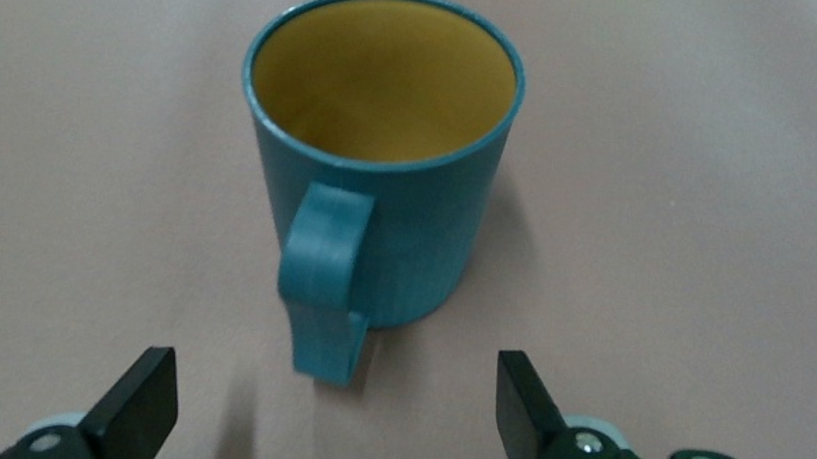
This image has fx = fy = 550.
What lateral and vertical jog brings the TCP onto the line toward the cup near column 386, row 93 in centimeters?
1.5 centimetres to the right; 8.1 centimetres up

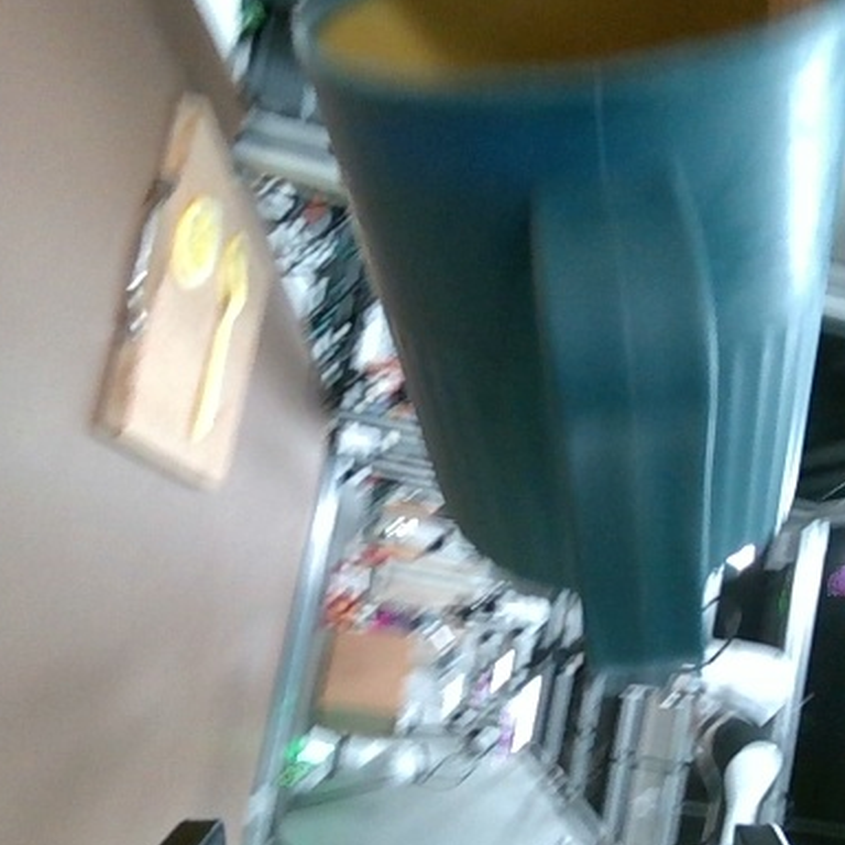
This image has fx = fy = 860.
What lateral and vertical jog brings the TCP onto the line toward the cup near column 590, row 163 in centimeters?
1.8 centimetres to the right; 11.5 centimetres up

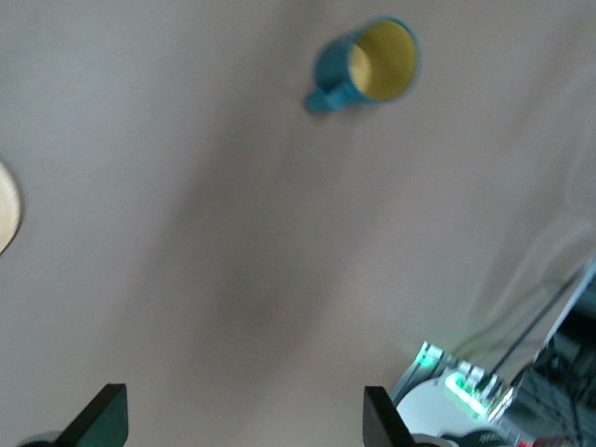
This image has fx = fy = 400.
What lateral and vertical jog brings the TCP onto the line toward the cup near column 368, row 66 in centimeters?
12.5 centimetres to the right; 24.4 centimetres up

